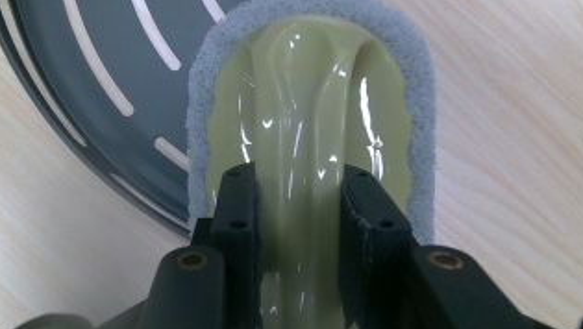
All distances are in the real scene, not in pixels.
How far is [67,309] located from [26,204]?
0.231 feet

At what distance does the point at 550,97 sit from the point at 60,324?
0.305m

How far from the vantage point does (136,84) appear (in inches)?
9.54

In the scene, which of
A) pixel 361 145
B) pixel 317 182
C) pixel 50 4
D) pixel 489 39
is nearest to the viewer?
pixel 317 182

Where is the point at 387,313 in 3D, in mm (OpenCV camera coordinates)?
(19, 30, 81)

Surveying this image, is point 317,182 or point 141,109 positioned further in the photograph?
point 141,109

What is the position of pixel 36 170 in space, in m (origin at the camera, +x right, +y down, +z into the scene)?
(-0.158, 0.004, 0.235)

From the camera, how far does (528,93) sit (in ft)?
0.898

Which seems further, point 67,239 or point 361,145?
point 67,239

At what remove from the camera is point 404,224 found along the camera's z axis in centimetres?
7.9

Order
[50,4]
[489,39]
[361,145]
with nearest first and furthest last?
[361,145], [50,4], [489,39]

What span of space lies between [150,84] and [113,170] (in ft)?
0.190

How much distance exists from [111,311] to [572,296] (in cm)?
30.1

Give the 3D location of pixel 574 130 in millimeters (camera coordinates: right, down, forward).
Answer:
(184, -22, 278)

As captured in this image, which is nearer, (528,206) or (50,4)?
(50,4)

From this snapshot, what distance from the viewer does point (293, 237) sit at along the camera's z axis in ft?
0.301

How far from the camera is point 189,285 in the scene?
63 mm

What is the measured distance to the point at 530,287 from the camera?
0.275 m

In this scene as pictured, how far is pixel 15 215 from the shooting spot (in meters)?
0.234

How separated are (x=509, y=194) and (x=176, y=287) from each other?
0.264m

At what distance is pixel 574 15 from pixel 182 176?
272 millimetres

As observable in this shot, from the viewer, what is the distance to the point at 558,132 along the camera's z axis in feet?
0.907

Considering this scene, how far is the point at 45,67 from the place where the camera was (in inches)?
9.25
